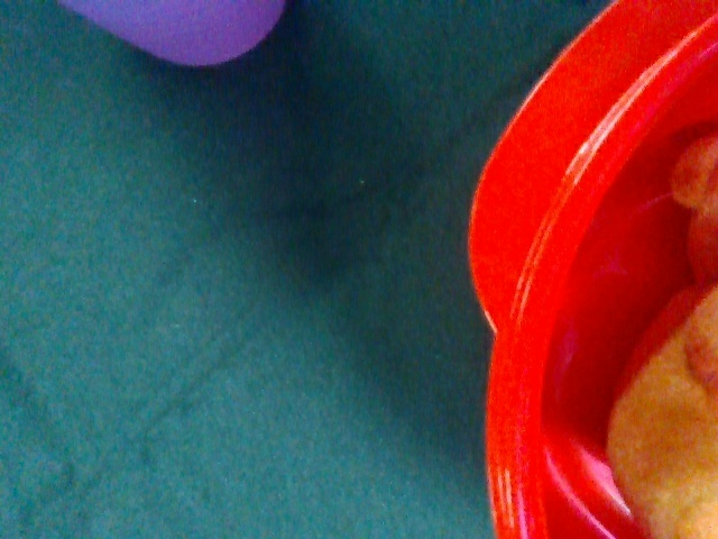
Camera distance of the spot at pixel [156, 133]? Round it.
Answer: 8 inches
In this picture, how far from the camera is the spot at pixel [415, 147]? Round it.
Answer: 8 inches
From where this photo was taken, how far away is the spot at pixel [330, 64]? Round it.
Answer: 8 inches
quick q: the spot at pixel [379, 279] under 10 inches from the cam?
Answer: yes
